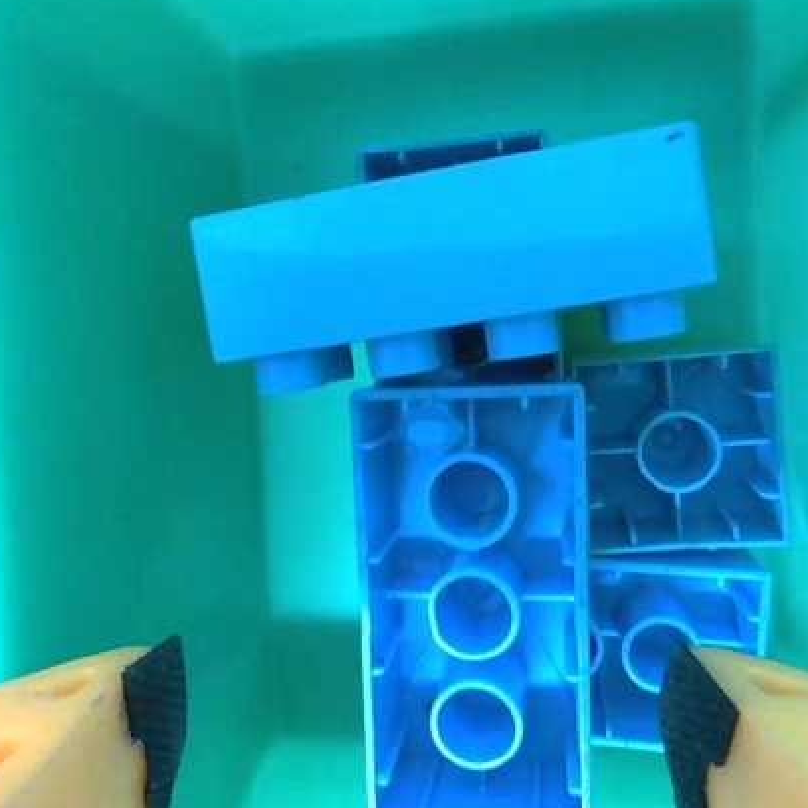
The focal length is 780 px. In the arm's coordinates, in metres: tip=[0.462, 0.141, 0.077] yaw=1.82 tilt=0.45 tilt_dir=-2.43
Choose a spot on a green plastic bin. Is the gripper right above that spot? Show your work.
Green plastic bin: pixel (109, 74)
Where the gripper would land: (446, 633)
Gap right in the image ≈ -0.050 m
Gap up in the image ≈ 0.082 m
Image right, in the arm's axes = (cos(yaw), sin(yaw)) = (cos(1.82), sin(1.82)) = (-0.247, 0.969)
Image up, in the arm's axes = (-sin(yaw), cos(yaw)) = (-0.969, -0.247)
Move = gap right × image right + gap up × image up = -0.050 × (-0.247, 0.969) + 0.082 × (-0.969, -0.247) = (-0.067, -0.069) m
Target = tip + move = (0.462, 0.141) + (-0.067, -0.069) = (0.395, 0.072) m
Distance to move = √((-0.067)² + (-0.069)²) = 0.096 m
Lined up (within 0.02 m)? 0.096 ≥ 0.02, so no
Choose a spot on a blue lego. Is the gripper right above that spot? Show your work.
Blue lego: pixel (470, 480)
Where the gripper would land: (446, 633)
Gap right in the image ≈ 0.002 m
Gap up in the image ≈ 0.021 m
Image right, in the arm's axes = (cos(yaw), sin(yaw)) = (cos(1.82), sin(1.82)) = (-0.247, 0.969)
Image up, in the arm's axes = (-sin(yaw), cos(yaw)) = (-0.969, -0.247)
Move = gap right × image right + gap up × image up = 0.002 × (-0.247, 0.969) + 0.021 × (-0.969, -0.247) = (-0.021, -0.003) m
Target = tip + move = (0.462, 0.141) + (-0.021, -0.003) = (0.441, 0.138) m
Distance to move = √((-0.021)² + (-0.003)²) = 0.021 m
Lined up (within 0.02 m)? 0.021 ≥ 0.02, so no
